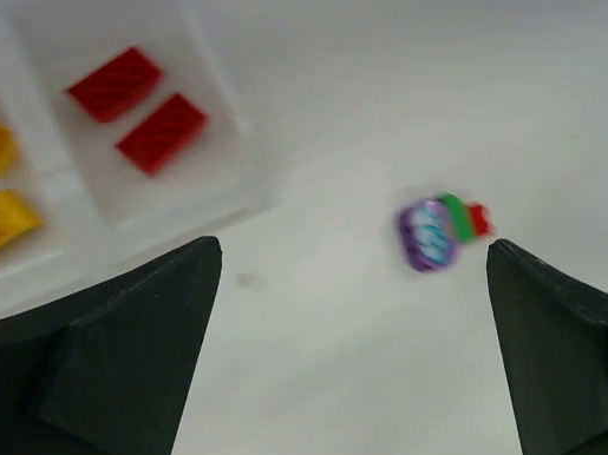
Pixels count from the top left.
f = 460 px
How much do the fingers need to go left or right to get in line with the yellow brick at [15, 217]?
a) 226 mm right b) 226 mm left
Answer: b
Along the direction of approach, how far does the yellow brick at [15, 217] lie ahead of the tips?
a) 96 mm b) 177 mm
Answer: a
